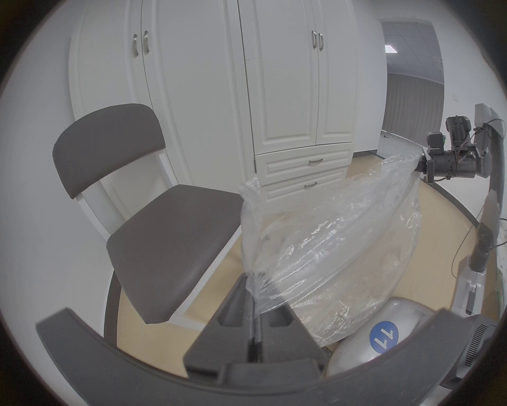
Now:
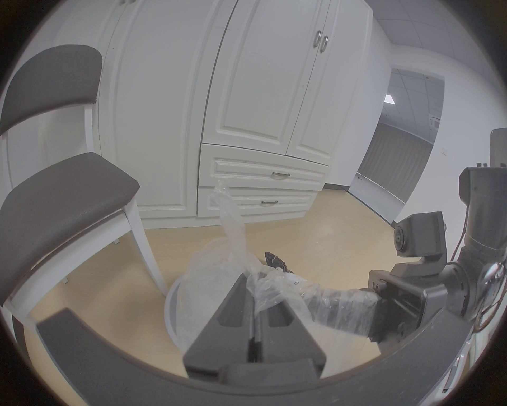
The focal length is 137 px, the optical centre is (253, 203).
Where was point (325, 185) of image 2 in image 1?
[355, 154]
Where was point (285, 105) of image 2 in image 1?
[306, 107]
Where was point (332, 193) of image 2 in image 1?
[362, 159]
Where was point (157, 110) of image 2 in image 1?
[216, 141]
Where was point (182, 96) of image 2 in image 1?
[232, 126]
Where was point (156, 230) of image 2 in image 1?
hidden
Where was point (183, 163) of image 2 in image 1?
[244, 173]
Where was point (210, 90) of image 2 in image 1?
[251, 115]
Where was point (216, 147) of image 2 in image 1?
[265, 155]
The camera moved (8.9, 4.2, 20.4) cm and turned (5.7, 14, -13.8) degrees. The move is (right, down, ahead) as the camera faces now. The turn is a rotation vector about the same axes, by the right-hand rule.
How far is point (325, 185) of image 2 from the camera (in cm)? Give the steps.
In image 1: (355, 154)
Lens distortion: too large to triangulate
Estimated depth ≈ 184.5 cm
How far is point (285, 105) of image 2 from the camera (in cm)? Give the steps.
In image 1: (306, 107)
Lens distortion: too large to triangulate
Estimated depth ≈ 50.0 cm
